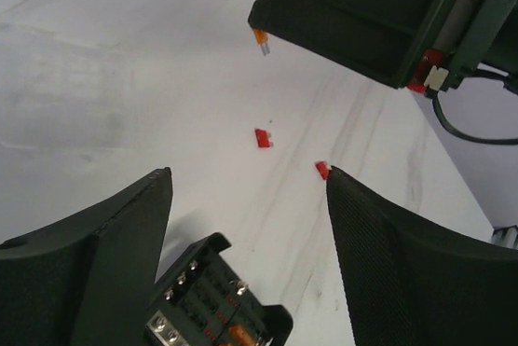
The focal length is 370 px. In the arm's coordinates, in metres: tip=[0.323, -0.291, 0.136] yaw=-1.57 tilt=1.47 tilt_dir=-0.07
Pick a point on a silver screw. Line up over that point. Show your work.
Silver screw: at (160, 323)
Where the gripper would land: (120, 242)
Offset right in the picture ≈ 0.022 m
Offset up in the picture ≈ -0.047 m
Picture right, in the arm's axes = (cos(yaw), sin(yaw)) = (cos(-1.57), sin(-1.57)) = (0.001, -1.000)
Picture up, in the arm's axes = (-sin(yaw), cos(yaw)) = (1.000, 0.001)
Move = offset right * picture right + offset up * picture up = 0.022 * (0.001, -1.000) + (-0.047) * (1.000, 0.001) = (-0.047, -0.022) m
Goal = tip + move = (0.323, -0.291) + (-0.047, -0.022) = (0.276, -0.313) m
Distance to move = sqrt((-0.047)^2 + (-0.022)^2) = 0.052 m
Lined up already (within 0.02 m)? 0.052 >= 0.02, so no
